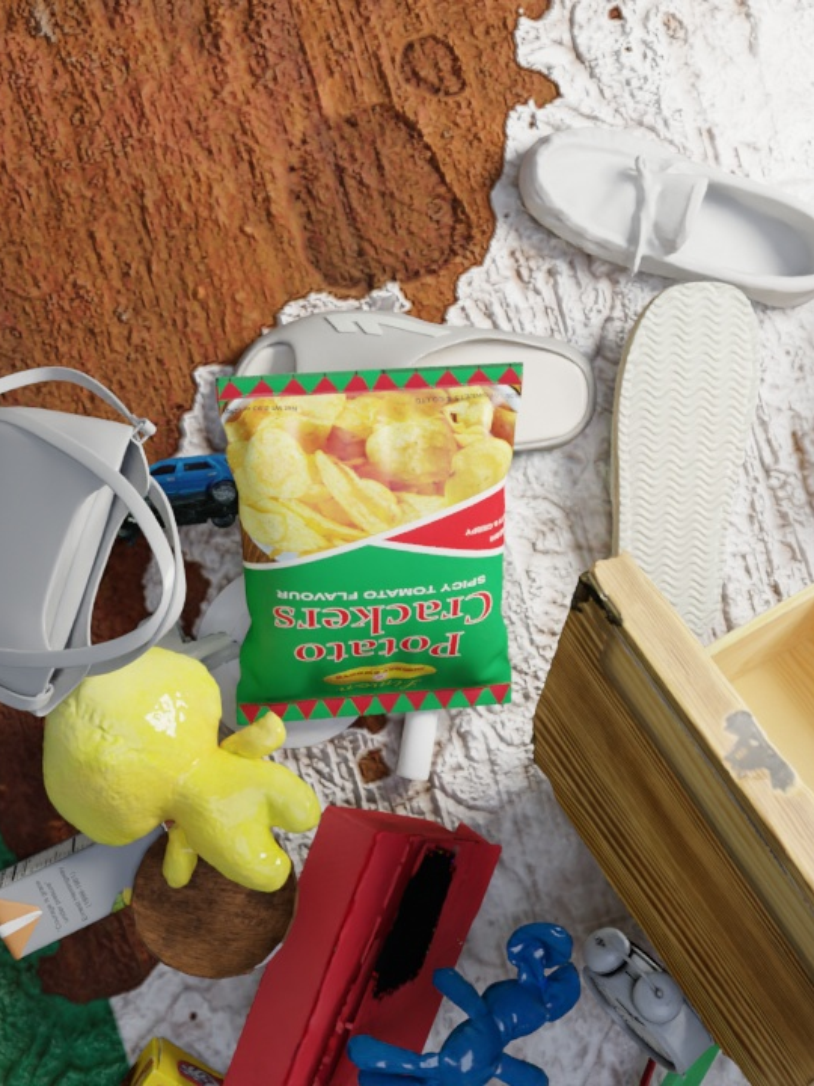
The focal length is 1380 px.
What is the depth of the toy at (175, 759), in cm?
89.5
